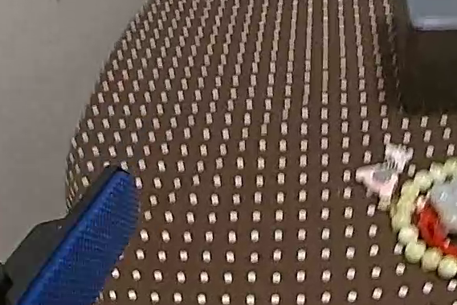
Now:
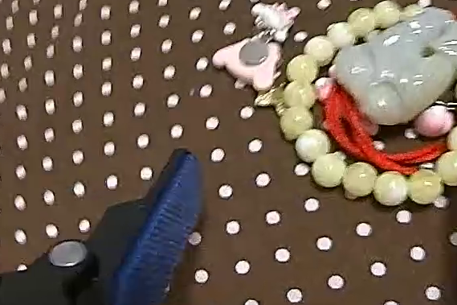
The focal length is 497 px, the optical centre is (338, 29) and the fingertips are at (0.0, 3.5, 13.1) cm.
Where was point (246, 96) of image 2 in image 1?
[372, 200]
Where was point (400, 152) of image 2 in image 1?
out of view
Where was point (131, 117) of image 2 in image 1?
[296, 199]
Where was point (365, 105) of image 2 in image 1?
[443, 218]
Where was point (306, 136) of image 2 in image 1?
[405, 229]
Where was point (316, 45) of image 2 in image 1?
[420, 177]
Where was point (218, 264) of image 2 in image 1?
[337, 291]
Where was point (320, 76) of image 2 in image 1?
[419, 197]
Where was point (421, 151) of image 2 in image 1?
out of view
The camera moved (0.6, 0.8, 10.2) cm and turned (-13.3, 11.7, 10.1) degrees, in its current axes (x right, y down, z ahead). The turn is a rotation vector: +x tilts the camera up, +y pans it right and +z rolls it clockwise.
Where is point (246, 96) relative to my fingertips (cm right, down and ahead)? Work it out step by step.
Match in image 1: (372, 200)
Lens distortion: too large to triangulate
Depth ≈ 15.6 cm
Right of the camera = (x - centre x) · depth / focal length = (246 - 338) · 15.6 / 497 = -2.9 cm
Down from the camera = (y - centre y) · depth / focal length = (96 - 29) · 15.6 / 497 = 2.1 cm
Offset = (right, down, depth) - fingertips = (-2.9, 2.1, 15.6) - (0.0, 3.5, 13.1) = (-2.9, -1.4, 2.5) cm
Would closing now pinch that exact spot? no
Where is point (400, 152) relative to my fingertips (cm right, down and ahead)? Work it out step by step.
Match in image 1: out of view, so can't triangulate
Depth ≈ 14.2 cm
Right of the camera = (x - centre x) · depth / focal length = (400 - 338) · 14.2 / 497 = 1.8 cm
Down from the camera = (y - centre y) · depth / focal length = (152 - 29) · 14.2 / 497 = 3.5 cm
Offset = (right, down, depth) - fingertips = (1.8, 3.5, 14.2) - (0.0, 3.5, 13.1) = (1.8, 0.0, 1.1) cm
Would closing now pinch that exact spot? maybe
